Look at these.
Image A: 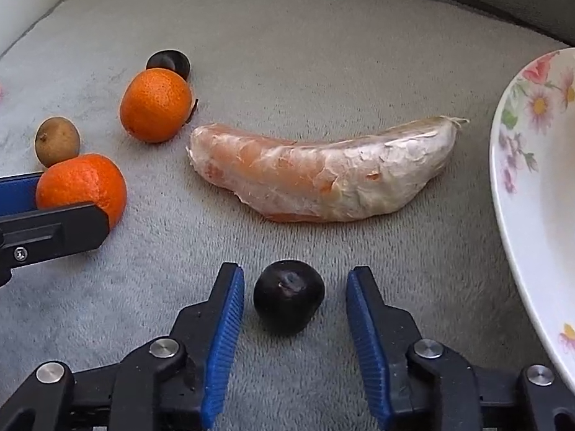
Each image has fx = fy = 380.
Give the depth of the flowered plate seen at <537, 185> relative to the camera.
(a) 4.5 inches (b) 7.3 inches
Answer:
(a)
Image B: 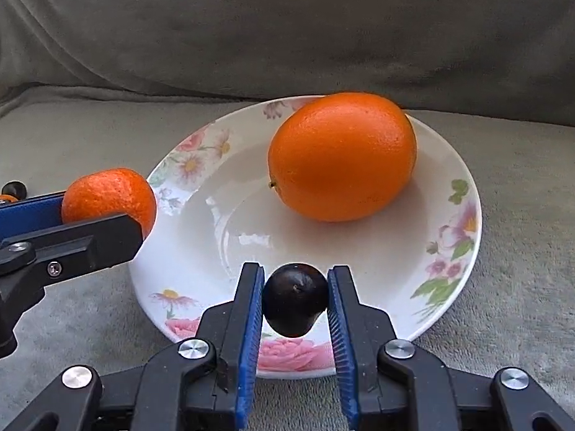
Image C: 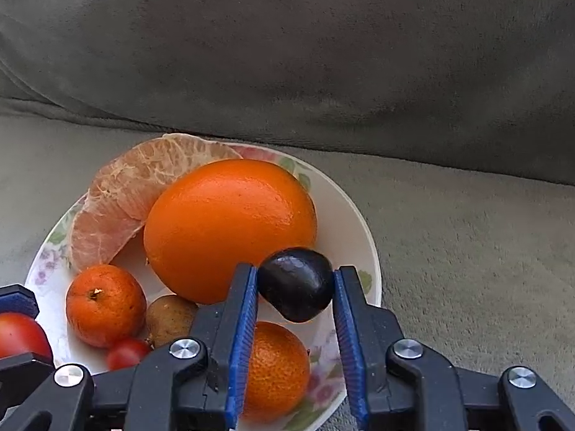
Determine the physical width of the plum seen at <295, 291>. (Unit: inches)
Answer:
0.9 inches
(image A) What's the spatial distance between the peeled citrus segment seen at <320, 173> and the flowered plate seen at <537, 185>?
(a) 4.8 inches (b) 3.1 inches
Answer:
(b)
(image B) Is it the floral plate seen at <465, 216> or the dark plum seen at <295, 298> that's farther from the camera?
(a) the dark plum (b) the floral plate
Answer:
(b)
